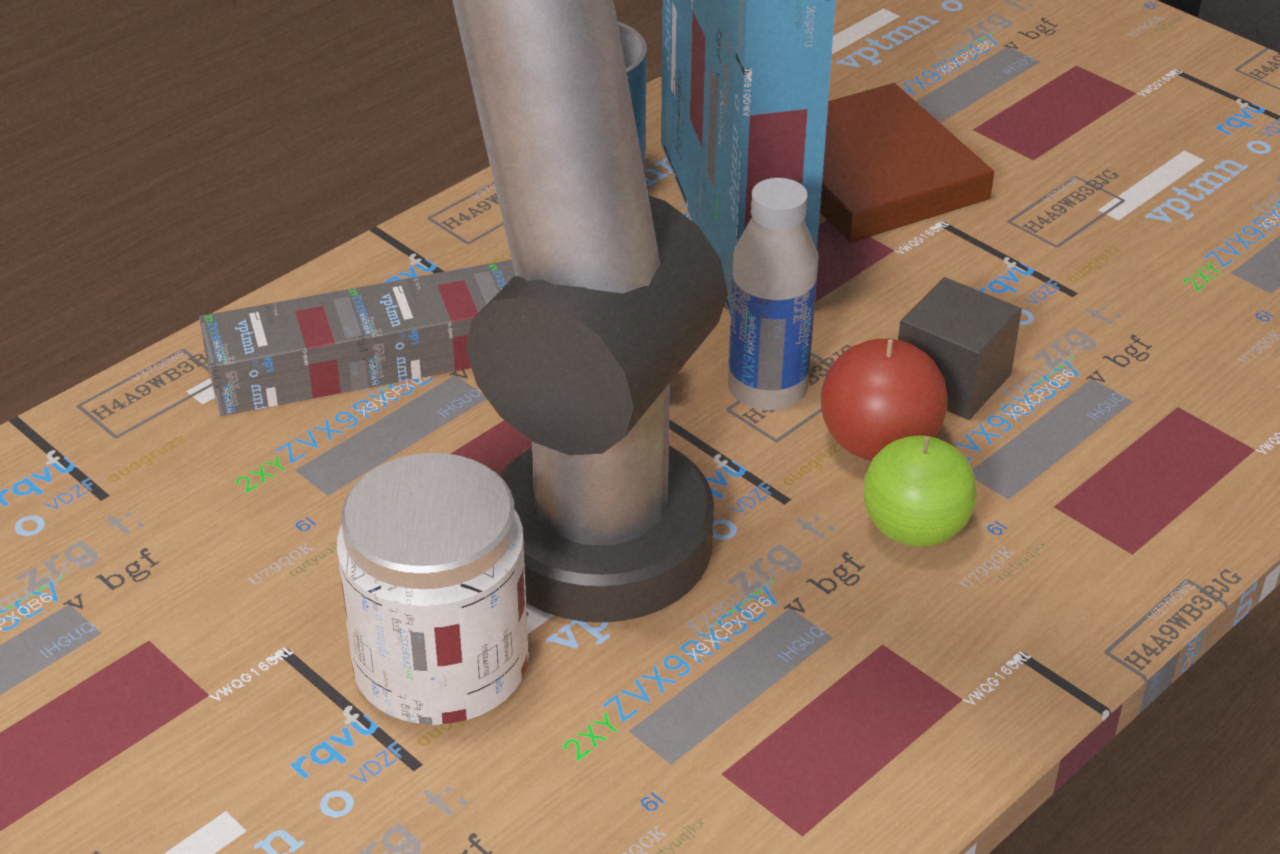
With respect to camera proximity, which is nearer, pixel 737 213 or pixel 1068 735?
pixel 1068 735

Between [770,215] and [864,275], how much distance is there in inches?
7.52

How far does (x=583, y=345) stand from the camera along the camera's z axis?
0.947 metres

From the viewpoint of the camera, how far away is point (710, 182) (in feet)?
4.134

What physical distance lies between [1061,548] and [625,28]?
0.445 meters

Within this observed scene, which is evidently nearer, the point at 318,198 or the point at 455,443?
the point at 455,443

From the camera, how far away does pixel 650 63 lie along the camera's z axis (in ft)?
10.034

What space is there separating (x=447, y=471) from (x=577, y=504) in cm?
8.2

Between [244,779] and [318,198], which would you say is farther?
[318,198]

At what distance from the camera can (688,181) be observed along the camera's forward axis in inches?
52.16

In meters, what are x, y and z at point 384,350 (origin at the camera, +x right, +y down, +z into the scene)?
(-0.148, -0.044, 1.189)

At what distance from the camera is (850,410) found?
3.680 feet

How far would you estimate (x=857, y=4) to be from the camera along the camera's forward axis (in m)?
1.541

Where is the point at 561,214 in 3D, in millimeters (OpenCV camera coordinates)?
(-35, -96, 929)

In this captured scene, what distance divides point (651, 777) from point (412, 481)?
0.600 ft

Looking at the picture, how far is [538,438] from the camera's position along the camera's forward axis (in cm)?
100.1

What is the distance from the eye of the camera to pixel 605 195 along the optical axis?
928 mm
